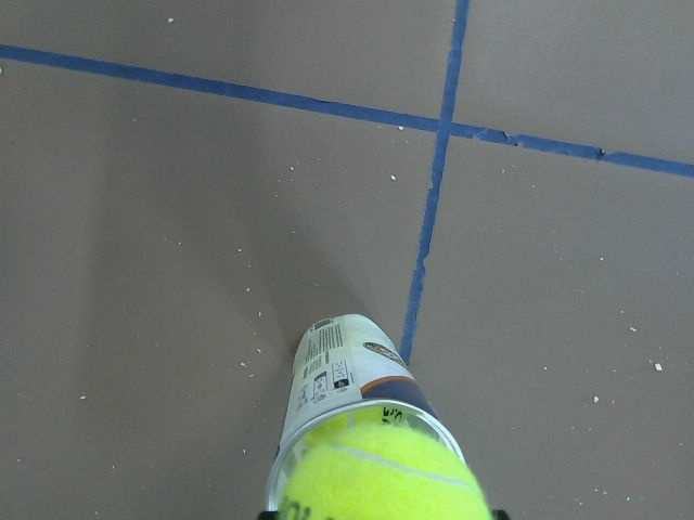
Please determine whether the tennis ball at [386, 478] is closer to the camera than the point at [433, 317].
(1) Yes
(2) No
(1) Yes
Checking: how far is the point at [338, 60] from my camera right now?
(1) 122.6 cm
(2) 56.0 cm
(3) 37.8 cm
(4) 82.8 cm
(3) 37.8 cm
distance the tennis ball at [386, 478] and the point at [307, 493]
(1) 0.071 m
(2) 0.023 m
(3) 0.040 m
(2) 0.023 m
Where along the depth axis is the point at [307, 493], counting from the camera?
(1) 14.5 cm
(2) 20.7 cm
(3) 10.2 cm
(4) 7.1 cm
(1) 14.5 cm
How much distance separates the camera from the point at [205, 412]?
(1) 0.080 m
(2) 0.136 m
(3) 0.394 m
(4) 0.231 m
(3) 0.394 m
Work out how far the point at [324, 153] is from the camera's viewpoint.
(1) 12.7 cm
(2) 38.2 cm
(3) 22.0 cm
(2) 38.2 cm
